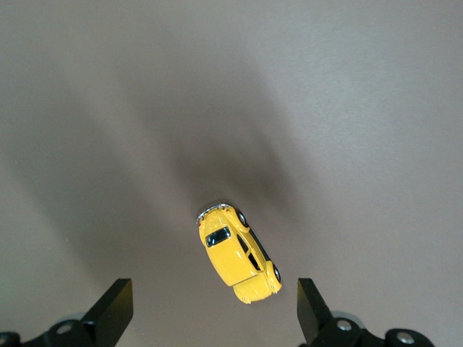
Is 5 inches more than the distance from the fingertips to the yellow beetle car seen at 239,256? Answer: Yes
